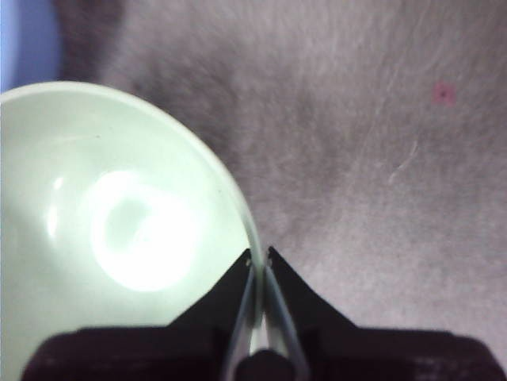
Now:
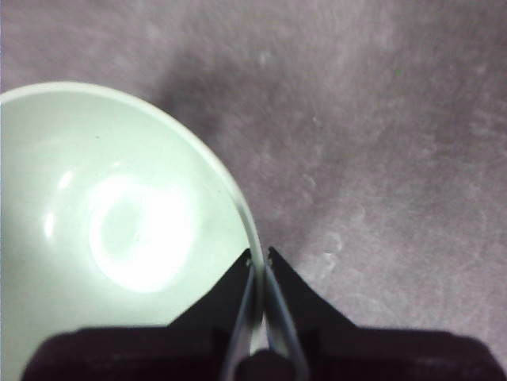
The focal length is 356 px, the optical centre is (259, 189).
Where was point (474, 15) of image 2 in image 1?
out of view
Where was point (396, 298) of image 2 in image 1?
[226, 23]
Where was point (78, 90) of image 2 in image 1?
moved
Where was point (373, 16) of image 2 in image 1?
out of view
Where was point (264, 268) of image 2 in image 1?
on the gripper
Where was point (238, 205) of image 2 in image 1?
moved
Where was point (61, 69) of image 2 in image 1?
out of view
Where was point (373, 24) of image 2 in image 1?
out of view
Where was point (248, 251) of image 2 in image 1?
on the gripper
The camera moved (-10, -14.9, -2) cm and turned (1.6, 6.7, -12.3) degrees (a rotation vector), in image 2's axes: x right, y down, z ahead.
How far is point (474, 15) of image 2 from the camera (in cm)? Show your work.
Match in image 1: out of view, so can't triangulate
Depth by eye ≈ 20.8 cm
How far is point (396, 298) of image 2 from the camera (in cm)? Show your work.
Match in image 1: (226, 23)
Lens distortion: small
Without the rotation = (226, 23) rotated by (-1.6, -6.7, 12.3) degrees = (220, 25)
Parallax in y = 25 - 298 = -273 px
Pixels from centre = 25 - 189 = -164 px
Depth = (focal length × move down - pixels from centre × move ahead) / parallax = (356 × (-14.9) - (-164) × (-2)) / (-273) = (-5304.4 - 328) / (-273) = -5632.4 / (-273) = 20.6 cm
